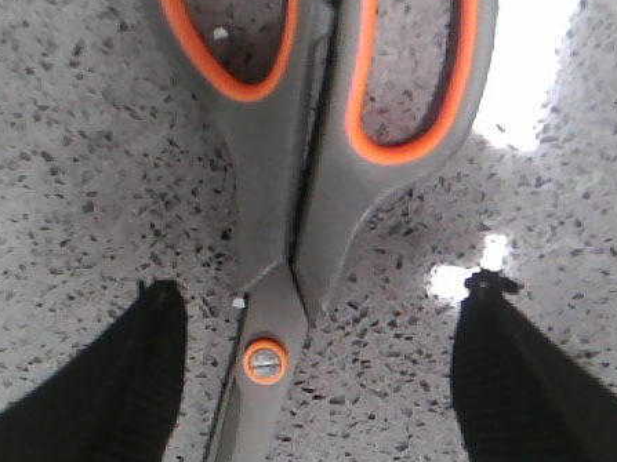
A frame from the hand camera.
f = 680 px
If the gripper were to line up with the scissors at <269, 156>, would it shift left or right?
Left!
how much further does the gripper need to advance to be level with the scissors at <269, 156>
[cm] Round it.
Estimated 4 cm.
